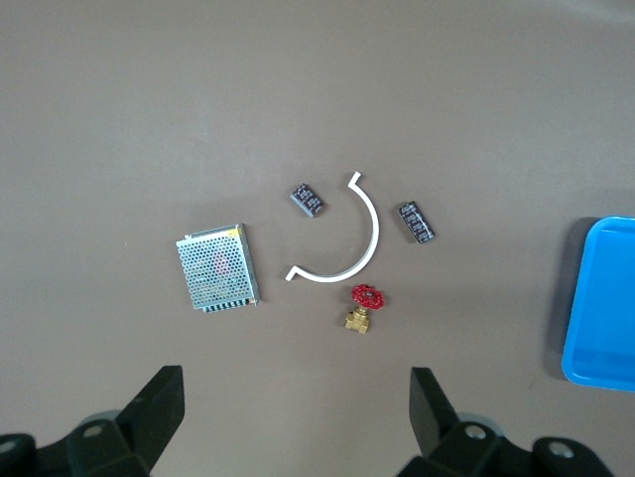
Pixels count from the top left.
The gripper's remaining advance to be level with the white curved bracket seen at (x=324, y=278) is 43.3 centimetres.
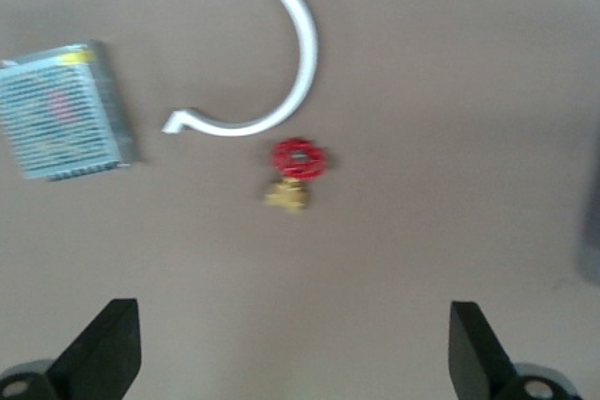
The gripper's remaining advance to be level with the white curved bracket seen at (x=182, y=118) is 34.7 centimetres.
